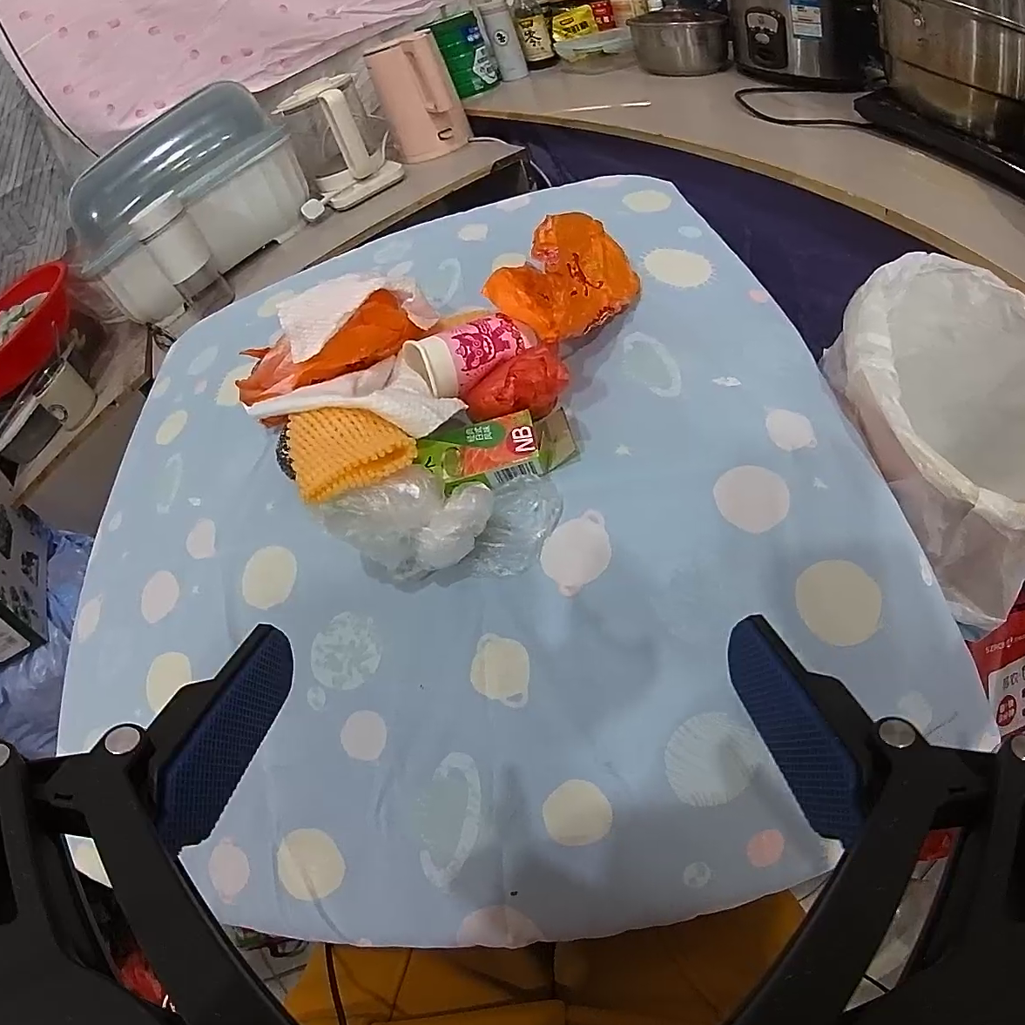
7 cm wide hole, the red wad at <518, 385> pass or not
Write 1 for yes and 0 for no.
1
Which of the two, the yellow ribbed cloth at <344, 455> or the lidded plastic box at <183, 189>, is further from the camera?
lidded plastic box
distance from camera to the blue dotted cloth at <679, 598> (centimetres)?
27.4
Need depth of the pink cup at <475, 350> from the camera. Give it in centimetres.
34.6
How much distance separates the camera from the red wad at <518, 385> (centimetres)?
34.2
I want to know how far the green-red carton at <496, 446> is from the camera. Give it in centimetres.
33.0
